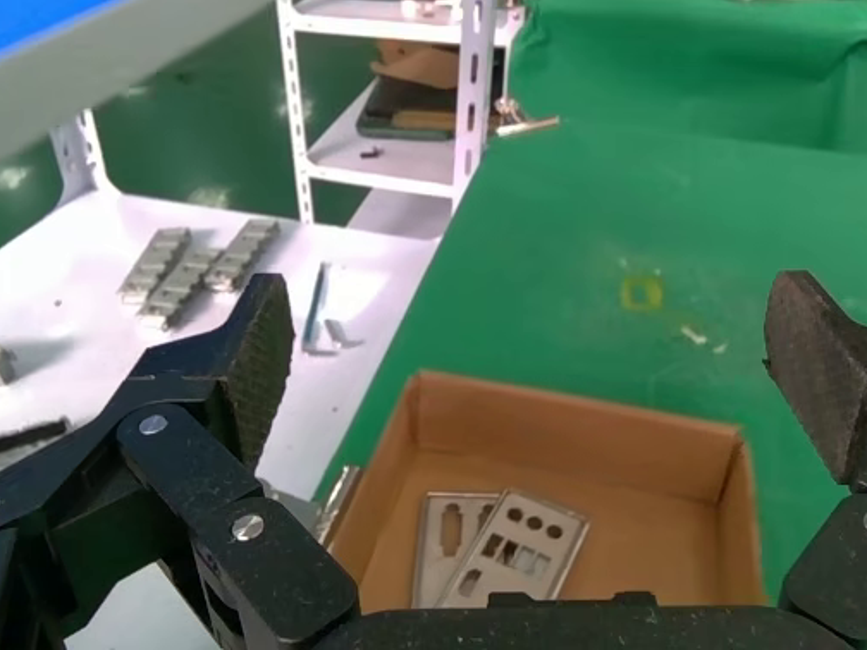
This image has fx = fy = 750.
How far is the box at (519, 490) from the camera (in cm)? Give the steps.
True size ≈ 19.2 cm
Edge pixels: (357, 493), (753, 486)
Apparent size = sqrt((753 - 357)^2 + (493 - 486)^2) = 396 px
Depth = focal length * true size / apparent size = 750 * 19.2 / 396 = 36.4 cm
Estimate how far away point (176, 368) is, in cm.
12.2
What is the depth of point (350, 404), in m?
0.62
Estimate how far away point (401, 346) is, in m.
0.51
